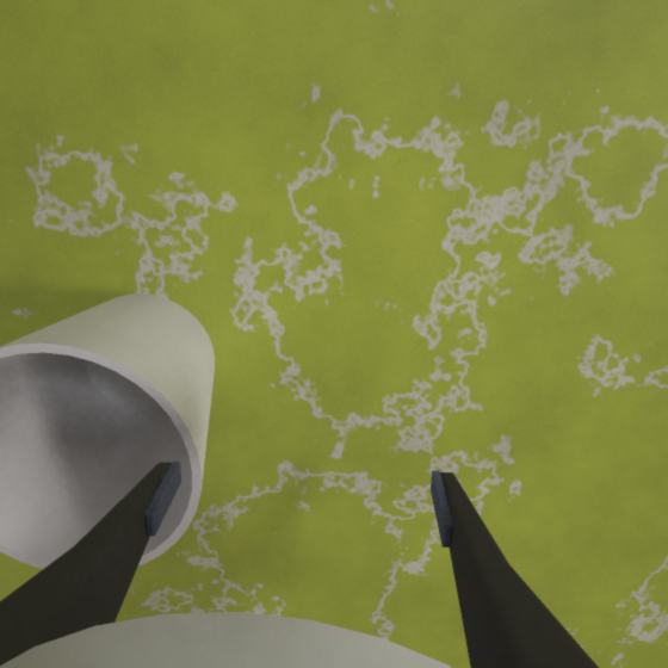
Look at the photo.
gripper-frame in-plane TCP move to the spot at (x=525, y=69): 7.6 centimetres right and 10.7 centimetres up
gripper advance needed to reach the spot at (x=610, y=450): 11.8 centimetres
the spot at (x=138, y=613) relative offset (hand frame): 10.5 centimetres left, 16.8 centimetres down and 11.9 centimetres forward
